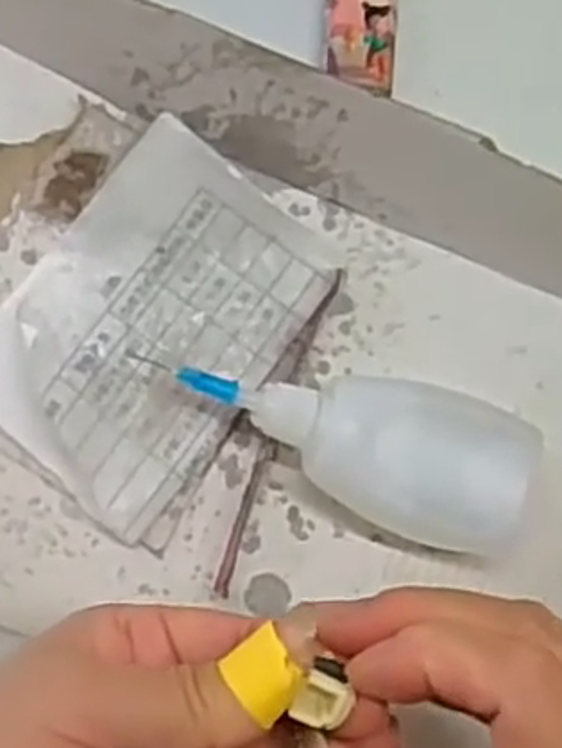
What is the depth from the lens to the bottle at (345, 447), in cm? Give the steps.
Opposite edges: (130, 356), (539, 458)
True span across the line of sight ≈ 12.2 cm
Apparent span = √((539 - 130)² + (458 - 356)²) = 422 px
Focal length ≈ 1110 px
Depth = focal length · true span / apparent span = 1110 · 12.2 / 422 = 32.1 cm
